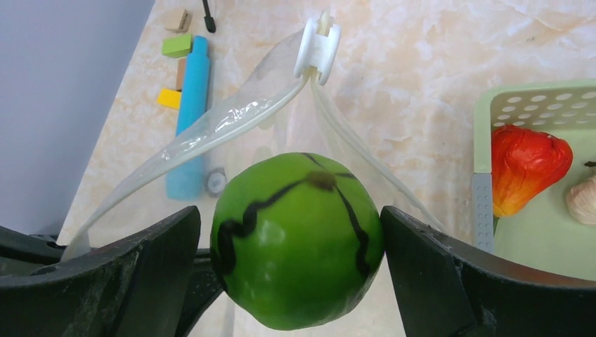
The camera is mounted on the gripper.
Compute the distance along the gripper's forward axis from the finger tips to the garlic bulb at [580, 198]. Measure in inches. I'd say 2.0 inches.
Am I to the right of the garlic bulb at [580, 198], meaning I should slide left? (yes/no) No
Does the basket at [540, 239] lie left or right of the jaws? Hmm, right.
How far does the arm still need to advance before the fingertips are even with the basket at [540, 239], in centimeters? 4.1 centimeters forward.
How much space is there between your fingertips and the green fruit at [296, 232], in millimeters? That's about 40 millimeters.
